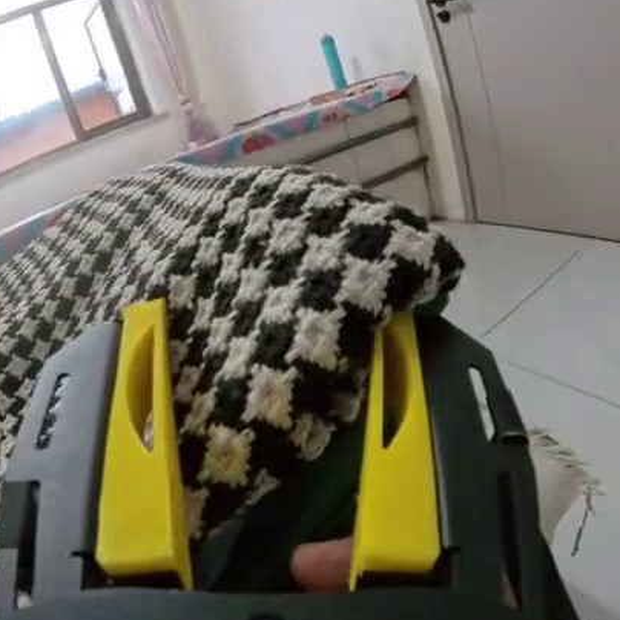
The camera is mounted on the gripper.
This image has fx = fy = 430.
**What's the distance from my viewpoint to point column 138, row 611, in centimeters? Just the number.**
4.5

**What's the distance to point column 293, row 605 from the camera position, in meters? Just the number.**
0.048

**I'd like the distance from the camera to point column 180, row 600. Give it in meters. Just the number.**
0.047

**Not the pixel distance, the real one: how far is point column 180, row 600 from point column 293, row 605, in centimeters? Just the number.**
1.5

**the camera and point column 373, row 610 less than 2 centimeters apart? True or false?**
False.

